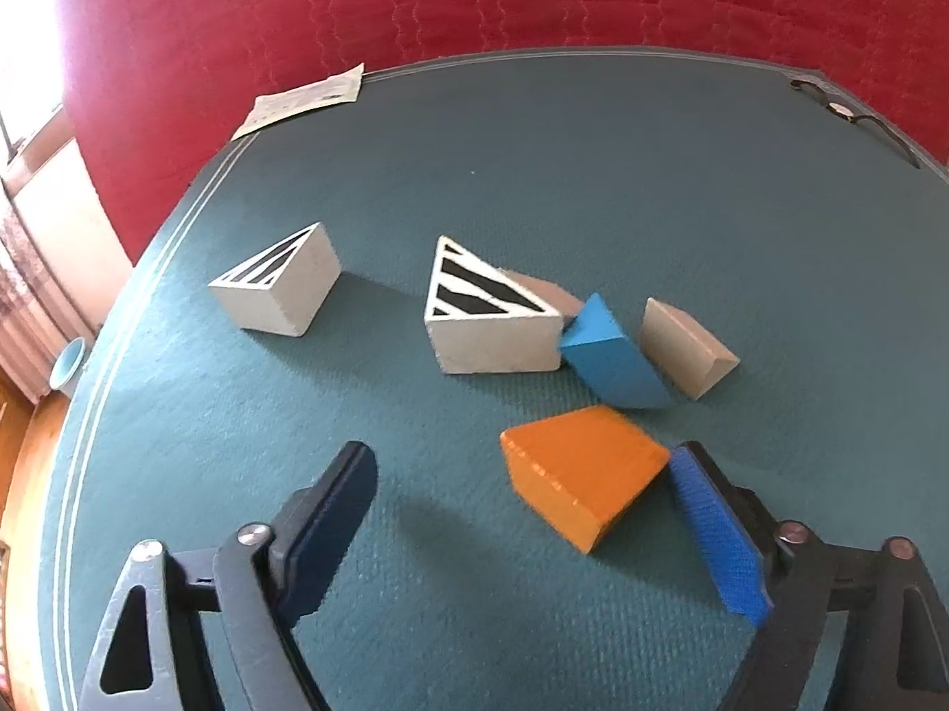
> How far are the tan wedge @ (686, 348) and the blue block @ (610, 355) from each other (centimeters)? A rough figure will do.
Looks like 3 cm.
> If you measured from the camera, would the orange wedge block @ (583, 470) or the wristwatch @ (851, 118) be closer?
The orange wedge block is closest.
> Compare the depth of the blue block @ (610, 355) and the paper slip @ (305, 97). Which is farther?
The paper slip is deeper.
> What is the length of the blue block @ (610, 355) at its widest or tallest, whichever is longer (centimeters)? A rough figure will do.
Around 4 cm, longest side.
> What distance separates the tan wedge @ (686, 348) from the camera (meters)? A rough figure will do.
Looks like 0.13 m.
